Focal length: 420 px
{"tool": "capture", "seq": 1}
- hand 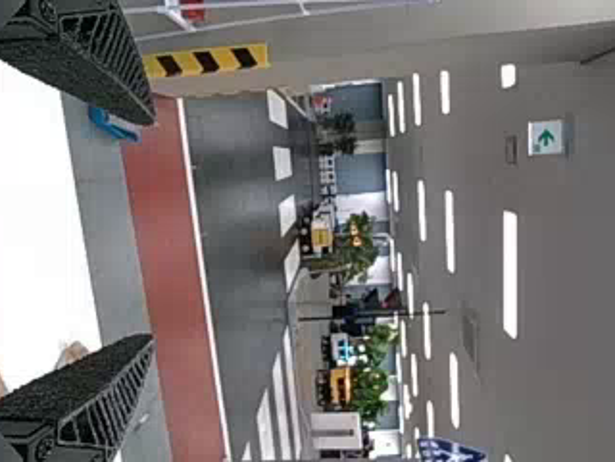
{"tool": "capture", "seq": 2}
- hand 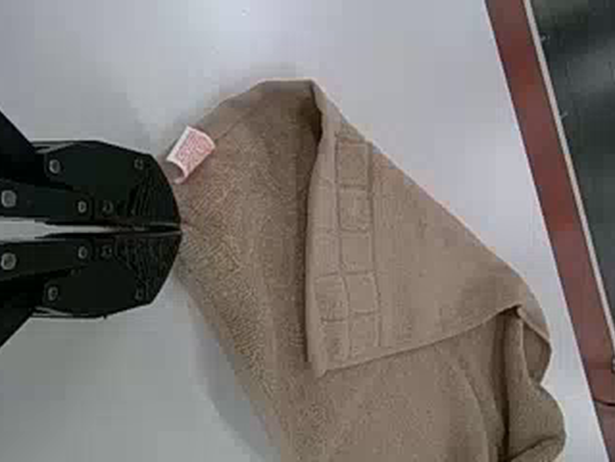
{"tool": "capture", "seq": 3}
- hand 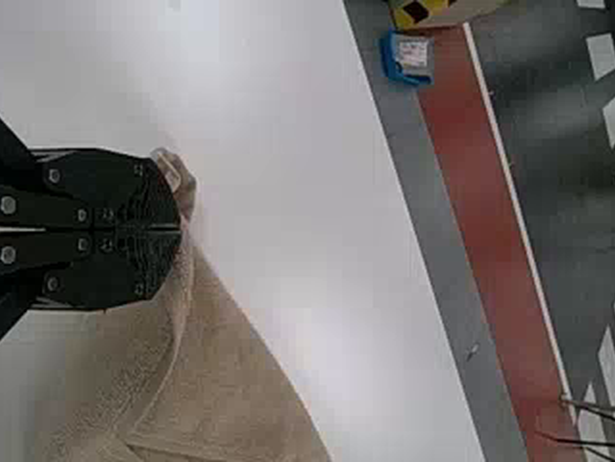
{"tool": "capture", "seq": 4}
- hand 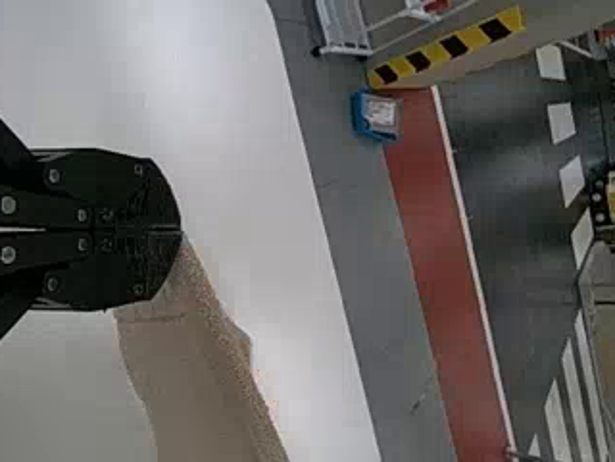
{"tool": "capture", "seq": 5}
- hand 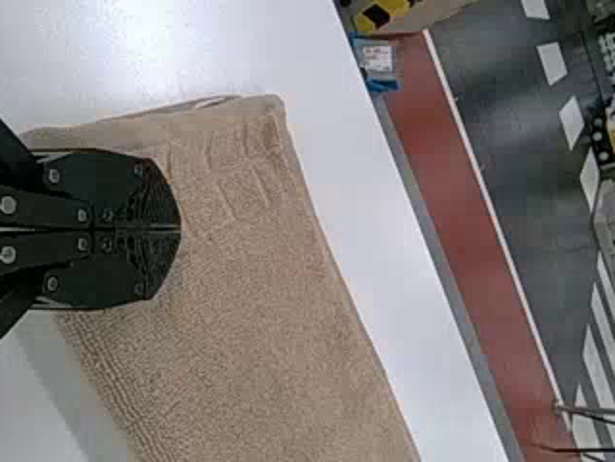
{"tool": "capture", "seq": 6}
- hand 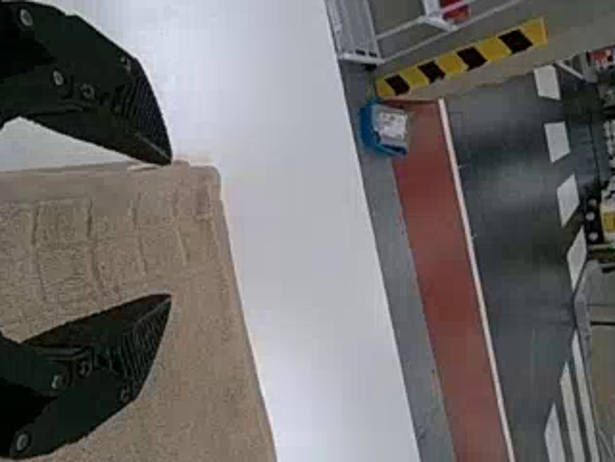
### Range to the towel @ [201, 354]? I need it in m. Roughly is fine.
~0.3 m

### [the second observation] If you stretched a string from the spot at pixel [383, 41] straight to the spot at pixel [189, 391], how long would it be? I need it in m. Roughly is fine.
~0.3 m

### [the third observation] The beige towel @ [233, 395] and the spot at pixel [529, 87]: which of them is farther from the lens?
The spot at pixel [529, 87]

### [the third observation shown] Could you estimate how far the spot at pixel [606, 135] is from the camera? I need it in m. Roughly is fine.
~5.3 m

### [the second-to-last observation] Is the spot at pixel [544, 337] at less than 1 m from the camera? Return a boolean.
False

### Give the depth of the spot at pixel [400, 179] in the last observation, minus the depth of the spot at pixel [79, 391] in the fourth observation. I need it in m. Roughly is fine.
1.9 m

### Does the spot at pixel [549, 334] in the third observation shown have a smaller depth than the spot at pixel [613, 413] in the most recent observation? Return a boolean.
True

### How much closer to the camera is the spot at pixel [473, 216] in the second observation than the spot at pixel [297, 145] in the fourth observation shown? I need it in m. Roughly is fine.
0.2 m

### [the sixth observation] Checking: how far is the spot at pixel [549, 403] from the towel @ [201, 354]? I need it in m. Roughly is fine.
~4.9 m

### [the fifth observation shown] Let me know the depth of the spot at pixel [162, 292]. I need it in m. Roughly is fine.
~0.2 m

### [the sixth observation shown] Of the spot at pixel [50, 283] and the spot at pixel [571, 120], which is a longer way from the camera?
The spot at pixel [571, 120]

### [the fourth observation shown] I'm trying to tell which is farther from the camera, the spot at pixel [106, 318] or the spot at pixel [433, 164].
The spot at pixel [433, 164]

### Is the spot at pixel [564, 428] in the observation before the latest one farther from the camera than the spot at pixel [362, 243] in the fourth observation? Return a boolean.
True

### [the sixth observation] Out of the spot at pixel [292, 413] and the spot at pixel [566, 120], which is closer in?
The spot at pixel [292, 413]

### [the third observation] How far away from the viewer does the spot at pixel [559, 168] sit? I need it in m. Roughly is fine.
~3.8 m

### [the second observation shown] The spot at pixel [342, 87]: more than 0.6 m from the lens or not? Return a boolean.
False

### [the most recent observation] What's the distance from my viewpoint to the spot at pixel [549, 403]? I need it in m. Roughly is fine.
~4.1 m

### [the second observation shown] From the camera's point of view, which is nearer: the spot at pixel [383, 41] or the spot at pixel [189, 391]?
The spot at pixel [189, 391]

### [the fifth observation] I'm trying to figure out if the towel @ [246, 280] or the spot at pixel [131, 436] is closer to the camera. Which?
The spot at pixel [131, 436]

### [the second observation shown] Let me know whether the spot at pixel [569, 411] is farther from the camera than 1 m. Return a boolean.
False

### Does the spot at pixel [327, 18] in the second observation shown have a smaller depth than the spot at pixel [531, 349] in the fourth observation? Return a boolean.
True

